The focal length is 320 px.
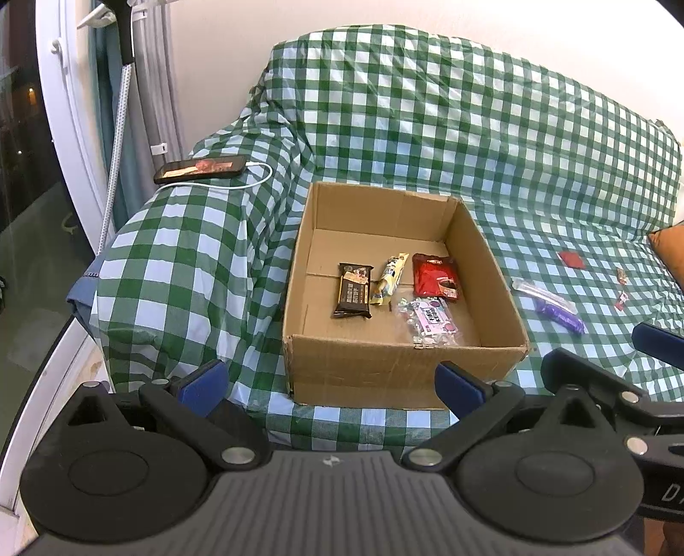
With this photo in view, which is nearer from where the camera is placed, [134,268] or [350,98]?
[134,268]

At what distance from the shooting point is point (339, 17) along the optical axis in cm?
67.6

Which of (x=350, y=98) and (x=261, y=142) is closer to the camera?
(x=261, y=142)

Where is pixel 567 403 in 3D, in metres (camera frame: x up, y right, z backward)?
(-0.036, 0.071, -0.073)

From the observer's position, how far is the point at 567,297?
1.820 ft

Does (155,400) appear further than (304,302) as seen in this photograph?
No

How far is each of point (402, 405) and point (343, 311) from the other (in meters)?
0.16

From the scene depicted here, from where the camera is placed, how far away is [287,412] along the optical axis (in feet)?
1.26

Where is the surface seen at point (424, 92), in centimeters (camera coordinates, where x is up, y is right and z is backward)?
(48.0, 22.6, -66.2)

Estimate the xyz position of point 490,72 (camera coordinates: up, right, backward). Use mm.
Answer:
(547, 402, -605)

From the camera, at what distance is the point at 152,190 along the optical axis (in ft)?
2.65

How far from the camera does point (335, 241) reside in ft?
1.93

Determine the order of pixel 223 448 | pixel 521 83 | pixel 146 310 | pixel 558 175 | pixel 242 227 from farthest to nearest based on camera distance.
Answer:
pixel 558 175 → pixel 521 83 → pixel 242 227 → pixel 146 310 → pixel 223 448

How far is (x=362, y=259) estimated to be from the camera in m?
0.56

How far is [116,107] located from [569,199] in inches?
51.66

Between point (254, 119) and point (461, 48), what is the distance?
1.844ft

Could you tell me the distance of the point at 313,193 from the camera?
55.1cm

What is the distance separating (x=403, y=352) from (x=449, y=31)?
2.974ft

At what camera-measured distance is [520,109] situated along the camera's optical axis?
0.64m

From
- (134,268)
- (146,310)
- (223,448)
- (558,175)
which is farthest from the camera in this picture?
(558,175)

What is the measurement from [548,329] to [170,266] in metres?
0.62

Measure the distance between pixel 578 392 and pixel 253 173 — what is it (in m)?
0.57

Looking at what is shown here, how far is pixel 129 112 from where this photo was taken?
639 millimetres
